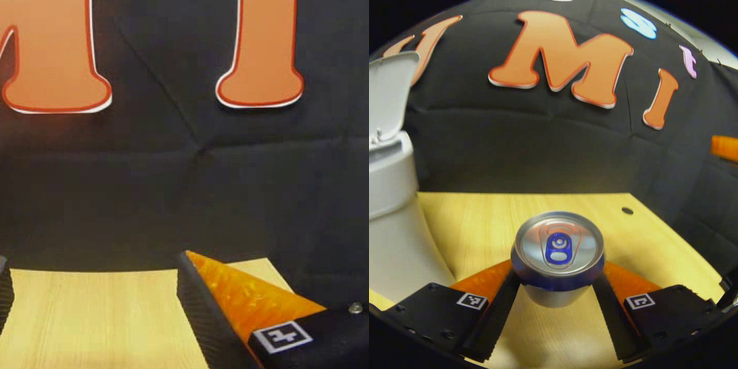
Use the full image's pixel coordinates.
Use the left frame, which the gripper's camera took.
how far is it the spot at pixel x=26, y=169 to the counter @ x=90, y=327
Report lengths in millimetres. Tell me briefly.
The spot at pixel x=26, y=169 and the counter @ x=90, y=327 are 360 millimetres apart.

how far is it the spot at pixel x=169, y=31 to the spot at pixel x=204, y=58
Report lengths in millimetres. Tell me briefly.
The spot at pixel x=169, y=31 and the spot at pixel x=204, y=58 are 69 millimetres apart.

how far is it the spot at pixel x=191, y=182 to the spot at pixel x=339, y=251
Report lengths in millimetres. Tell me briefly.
The spot at pixel x=191, y=182 and the spot at pixel x=339, y=251 are 519 millimetres apart.

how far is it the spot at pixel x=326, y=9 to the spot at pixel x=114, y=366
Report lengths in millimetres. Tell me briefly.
The spot at pixel x=326, y=9 and the spot at pixel x=114, y=366 are 764 millimetres apart.

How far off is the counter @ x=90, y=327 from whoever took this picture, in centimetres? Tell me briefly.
From the viewpoint of this photo, the counter @ x=90, y=327 is 57.1 centimetres away.

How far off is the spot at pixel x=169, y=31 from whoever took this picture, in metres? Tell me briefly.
Seen from the camera, the spot at pixel x=169, y=31 lies at a depth of 0.417 metres.

